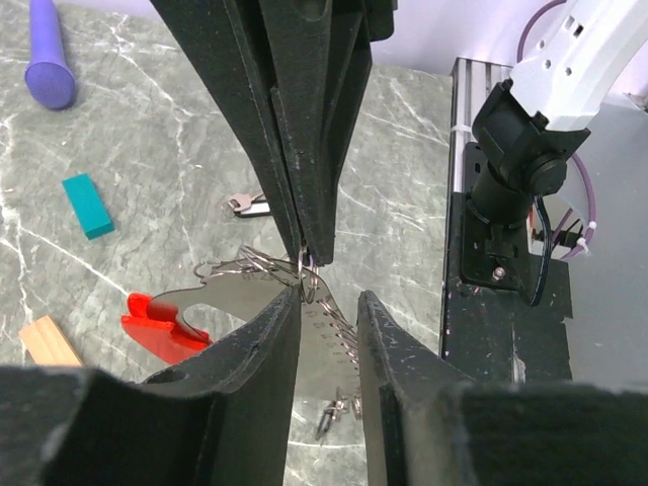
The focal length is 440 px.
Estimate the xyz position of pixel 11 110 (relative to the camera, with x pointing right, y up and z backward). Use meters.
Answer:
(-0.363, 0.154, -0.524)

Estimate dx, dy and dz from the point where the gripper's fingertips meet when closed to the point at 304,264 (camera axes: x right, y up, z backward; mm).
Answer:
(-8, 11, 4)

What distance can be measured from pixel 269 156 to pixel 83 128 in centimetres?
48.5

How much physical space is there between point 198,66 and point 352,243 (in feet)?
1.14

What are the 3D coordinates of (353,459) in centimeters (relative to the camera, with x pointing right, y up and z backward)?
(2.3, -16.7, -33.4)

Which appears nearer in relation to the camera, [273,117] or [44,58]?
[273,117]

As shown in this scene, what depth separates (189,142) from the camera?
0.51 metres

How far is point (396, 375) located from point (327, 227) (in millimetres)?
68

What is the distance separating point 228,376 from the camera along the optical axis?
0.252 feet

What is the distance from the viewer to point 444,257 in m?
0.45

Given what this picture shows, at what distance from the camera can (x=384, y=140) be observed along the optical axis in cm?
53.7

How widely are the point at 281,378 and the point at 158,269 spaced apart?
347 mm

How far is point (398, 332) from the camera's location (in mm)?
103

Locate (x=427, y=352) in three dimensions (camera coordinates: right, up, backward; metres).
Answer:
(0.022, -0.023, -0.091)

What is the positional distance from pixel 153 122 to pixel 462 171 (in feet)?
1.22

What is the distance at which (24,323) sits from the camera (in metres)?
0.38

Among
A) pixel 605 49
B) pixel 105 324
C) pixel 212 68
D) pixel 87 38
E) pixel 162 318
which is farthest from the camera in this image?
pixel 87 38

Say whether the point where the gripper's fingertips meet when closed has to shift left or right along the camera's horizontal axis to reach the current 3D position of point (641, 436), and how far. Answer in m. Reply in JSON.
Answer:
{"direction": "right", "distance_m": 0.021}

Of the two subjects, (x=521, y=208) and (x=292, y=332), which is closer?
(x=292, y=332)

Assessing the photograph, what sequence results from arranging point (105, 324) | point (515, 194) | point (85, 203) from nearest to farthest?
point (105, 324), point (515, 194), point (85, 203)

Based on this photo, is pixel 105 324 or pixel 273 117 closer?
pixel 273 117

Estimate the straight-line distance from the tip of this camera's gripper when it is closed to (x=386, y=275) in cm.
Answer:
28.5

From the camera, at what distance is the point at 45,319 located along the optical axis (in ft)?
1.21

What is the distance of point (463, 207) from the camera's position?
473 millimetres

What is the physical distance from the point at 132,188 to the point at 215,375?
1.444 feet

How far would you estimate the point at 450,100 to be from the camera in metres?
0.59

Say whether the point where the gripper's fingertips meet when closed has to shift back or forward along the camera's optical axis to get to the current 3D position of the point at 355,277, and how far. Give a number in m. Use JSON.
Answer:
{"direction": "forward", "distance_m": 0.276}
